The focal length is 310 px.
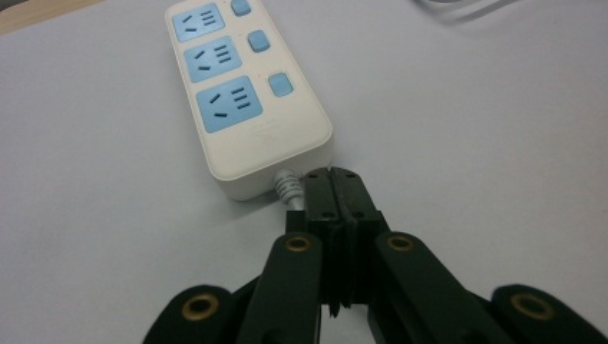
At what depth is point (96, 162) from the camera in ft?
0.684

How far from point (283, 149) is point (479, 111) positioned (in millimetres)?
134

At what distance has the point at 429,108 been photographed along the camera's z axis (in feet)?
0.674

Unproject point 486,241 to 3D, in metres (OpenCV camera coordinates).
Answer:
(0.096, 0.037, 0.163)

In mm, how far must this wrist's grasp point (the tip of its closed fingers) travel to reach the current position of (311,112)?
74

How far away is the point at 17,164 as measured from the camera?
8.44 inches

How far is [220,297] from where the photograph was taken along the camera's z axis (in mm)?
58

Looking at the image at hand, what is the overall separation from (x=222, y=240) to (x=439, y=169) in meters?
0.133

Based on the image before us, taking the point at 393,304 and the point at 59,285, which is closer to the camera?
the point at 393,304

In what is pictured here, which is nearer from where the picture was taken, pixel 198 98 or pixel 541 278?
pixel 541 278

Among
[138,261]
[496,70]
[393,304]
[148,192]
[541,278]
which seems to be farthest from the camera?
[496,70]

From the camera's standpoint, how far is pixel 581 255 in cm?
15.7

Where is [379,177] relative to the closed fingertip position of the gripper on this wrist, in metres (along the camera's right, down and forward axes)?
(0.035, -0.005, 0.072)

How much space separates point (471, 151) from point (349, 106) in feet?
0.266

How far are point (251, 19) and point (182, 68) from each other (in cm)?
6.1

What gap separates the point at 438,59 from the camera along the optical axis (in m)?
0.226

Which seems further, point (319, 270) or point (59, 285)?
point (59, 285)

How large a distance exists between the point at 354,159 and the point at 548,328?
0.477ft

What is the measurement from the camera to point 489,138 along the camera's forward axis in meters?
0.192

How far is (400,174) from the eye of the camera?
0.185 m

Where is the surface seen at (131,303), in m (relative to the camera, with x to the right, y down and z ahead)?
(-0.091, 0.069, 0.163)

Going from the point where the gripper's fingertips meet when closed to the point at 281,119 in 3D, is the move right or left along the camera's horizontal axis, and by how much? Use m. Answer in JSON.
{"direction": "left", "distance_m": 0.022}

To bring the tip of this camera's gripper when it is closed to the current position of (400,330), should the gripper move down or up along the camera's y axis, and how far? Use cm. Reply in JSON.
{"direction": "down", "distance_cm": 2.4}

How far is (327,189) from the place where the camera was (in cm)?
9.9

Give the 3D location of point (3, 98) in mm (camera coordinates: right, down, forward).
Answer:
(-240, -59, 248)

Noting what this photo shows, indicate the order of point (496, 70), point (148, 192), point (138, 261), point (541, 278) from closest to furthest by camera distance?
point (541, 278), point (138, 261), point (148, 192), point (496, 70)

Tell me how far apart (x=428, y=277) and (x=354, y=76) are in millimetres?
187
